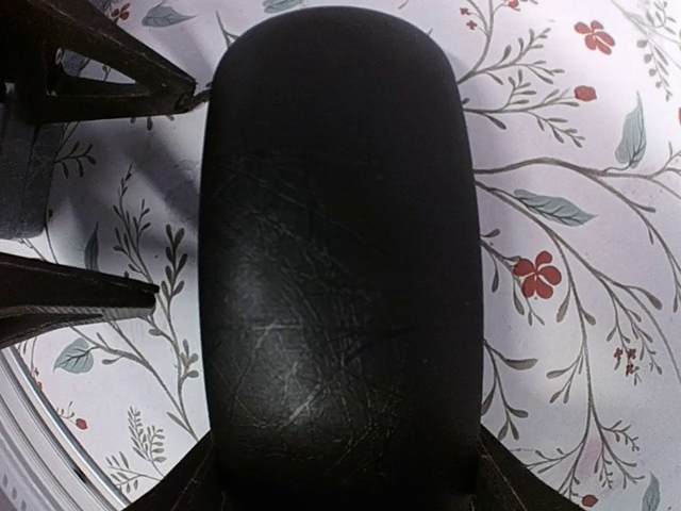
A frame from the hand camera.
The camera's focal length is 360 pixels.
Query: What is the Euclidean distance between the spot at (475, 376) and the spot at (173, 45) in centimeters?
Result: 15.8 cm
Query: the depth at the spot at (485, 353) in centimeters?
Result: 10.2 cm
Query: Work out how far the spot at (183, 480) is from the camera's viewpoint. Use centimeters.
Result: 6.1 cm
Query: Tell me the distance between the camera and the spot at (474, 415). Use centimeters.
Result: 7.2 cm
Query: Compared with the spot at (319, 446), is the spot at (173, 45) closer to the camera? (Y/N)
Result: N
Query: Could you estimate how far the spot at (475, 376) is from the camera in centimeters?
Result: 7.2 cm
